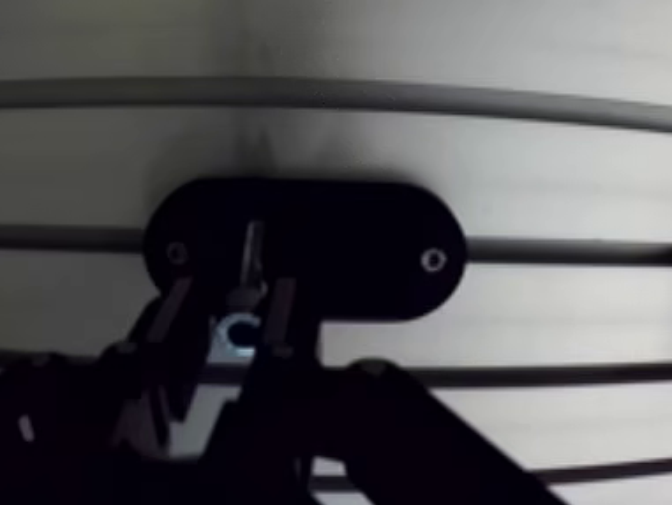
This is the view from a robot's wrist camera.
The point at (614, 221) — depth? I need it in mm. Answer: 225 millimeters.
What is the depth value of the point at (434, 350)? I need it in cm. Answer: 24 centimeters.
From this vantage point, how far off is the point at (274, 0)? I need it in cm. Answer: 20 centimeters.
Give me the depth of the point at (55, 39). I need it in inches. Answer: 8 inches.
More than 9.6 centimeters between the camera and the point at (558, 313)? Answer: Yes.
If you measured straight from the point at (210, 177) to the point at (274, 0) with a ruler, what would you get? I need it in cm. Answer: 6 centimeters.
